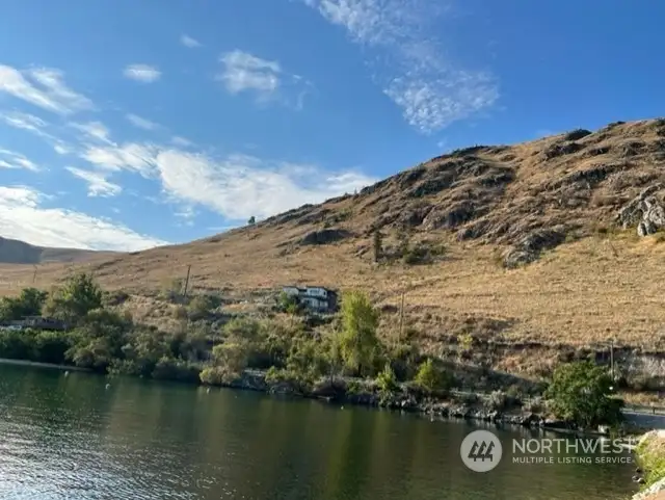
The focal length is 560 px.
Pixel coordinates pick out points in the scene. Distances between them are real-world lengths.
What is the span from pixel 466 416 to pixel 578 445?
18.4 meters

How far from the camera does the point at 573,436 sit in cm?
5684

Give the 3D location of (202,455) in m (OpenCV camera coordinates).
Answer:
(-8.53, 13.47, 36.66)

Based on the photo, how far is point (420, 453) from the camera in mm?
42344

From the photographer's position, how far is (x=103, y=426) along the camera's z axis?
44188mm

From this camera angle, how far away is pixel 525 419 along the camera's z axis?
2539 inches

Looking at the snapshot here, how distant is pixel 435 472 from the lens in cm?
3647

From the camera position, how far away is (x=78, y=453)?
35.3 m

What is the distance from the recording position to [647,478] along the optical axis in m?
34.0

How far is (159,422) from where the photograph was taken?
47781 mm

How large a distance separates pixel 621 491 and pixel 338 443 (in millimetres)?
20201

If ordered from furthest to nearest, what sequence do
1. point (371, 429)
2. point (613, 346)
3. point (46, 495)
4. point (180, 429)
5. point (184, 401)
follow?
point (613, 346)
point (184, 401)
point (371, 429)
point (180, 429)
point (46, 495)

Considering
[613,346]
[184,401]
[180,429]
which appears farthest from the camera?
[613,346]

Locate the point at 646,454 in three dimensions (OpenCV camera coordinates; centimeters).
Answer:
(2229, 1452, 3972)

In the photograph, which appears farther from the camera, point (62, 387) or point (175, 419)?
point (62, 387)

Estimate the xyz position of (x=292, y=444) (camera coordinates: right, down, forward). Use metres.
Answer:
(-3.02, 14.68, 42.31)

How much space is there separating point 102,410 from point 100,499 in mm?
27400

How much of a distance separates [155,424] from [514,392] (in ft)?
149

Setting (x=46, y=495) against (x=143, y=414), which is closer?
(x=46, y=495)

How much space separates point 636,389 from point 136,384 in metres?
66.4

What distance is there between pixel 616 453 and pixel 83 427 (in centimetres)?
4342

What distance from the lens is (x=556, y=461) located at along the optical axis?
4275cm

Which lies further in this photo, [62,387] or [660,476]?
[62,387]
